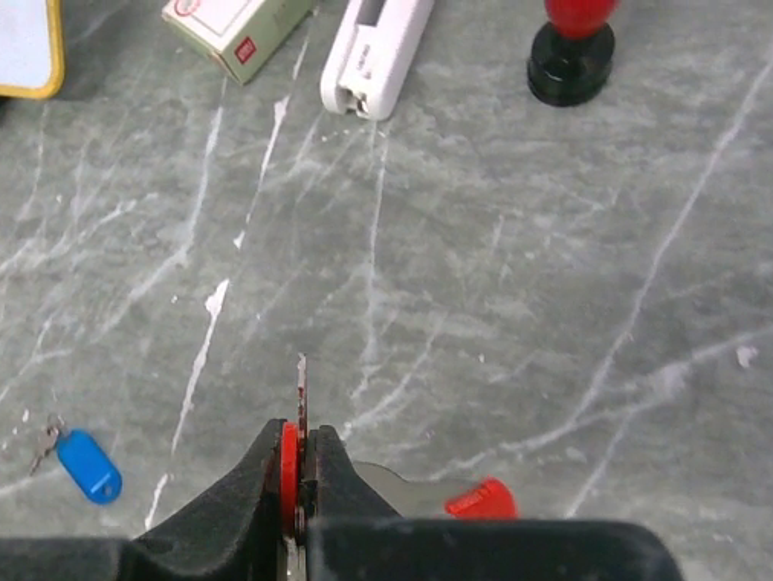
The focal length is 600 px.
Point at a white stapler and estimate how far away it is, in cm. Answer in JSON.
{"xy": [379, 34], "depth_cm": 31.5}
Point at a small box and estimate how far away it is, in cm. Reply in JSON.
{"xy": [236, 31], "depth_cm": 33.2}
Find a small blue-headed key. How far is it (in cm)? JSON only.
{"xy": [83, 459], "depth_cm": 33.5}
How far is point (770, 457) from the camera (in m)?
0.256
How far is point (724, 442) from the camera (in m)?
0.262
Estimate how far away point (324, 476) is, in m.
0.103
